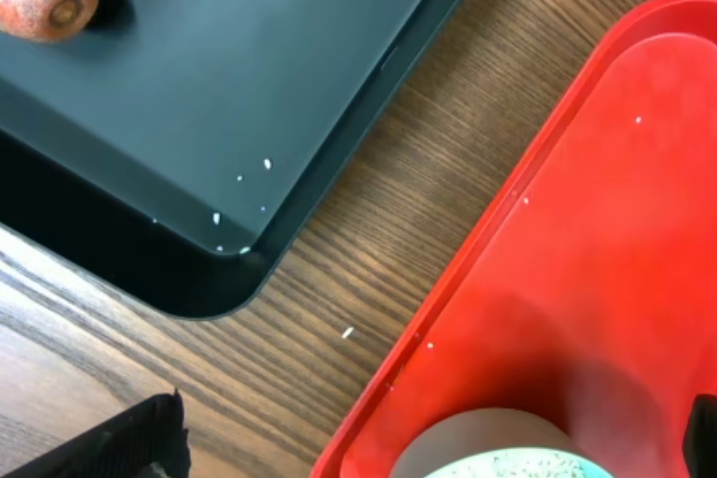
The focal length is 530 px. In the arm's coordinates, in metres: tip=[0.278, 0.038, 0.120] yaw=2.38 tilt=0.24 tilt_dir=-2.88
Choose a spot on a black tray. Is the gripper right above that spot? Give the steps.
Black tray: pixel (149, 141)
Spot straight below the gripper: (397, 238)
Gap right in the picture ~ -0.094 m
Gap up in the picture ~ 0.040 m
Picture right, in the arm's axes = (cos(yaw), sin(yaw)) = (cos(2.38), sin(2.38)) = (-0.724, 0.690)
Picture up, in the arm's axes = (-sin(yaw), cos(yaw)) = (-0.690, -0.724)
Move = gap right * picture right + gap up * picture up = -0.094 * (-0.724, 0.690) + 0.040 * (-0.690, -0.724) = (0.040, -0.094) m
New position = tip + move = (0.278, 0.038) + (0.040, -0.094) = (0.318, -0.056) m
Distance to move = sqrt(0.040**2 + (-0.094)**2) = 0.102 m
Lined up (within 0.02 m)? 0.102 >= 0.02, so no
